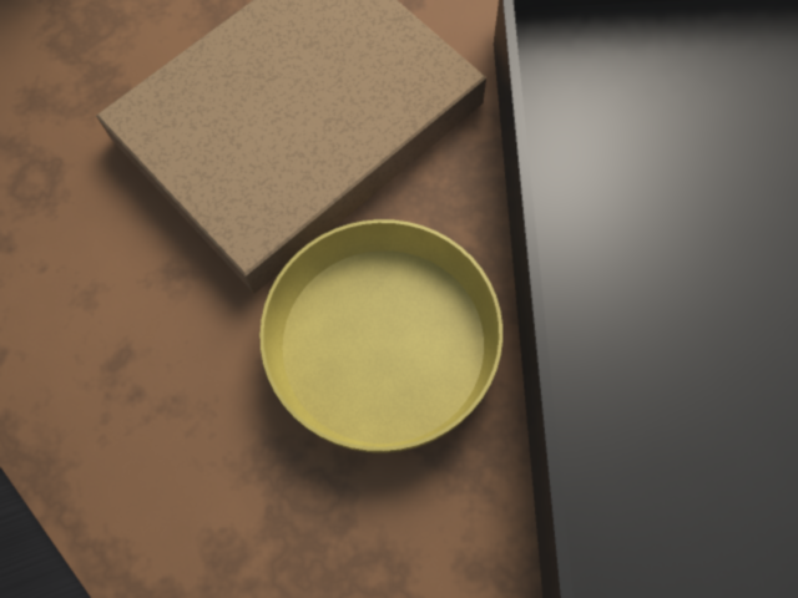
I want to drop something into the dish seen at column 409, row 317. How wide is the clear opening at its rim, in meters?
0.073
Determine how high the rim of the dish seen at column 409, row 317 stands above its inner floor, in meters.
0.015
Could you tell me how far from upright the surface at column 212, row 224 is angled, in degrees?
89
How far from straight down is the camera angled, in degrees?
20
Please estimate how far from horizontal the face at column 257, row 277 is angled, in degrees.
90
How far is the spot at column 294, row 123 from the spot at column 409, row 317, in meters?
0.078
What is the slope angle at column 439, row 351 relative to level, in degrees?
0
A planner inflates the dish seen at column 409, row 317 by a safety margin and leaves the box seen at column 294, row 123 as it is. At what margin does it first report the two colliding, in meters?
0.006
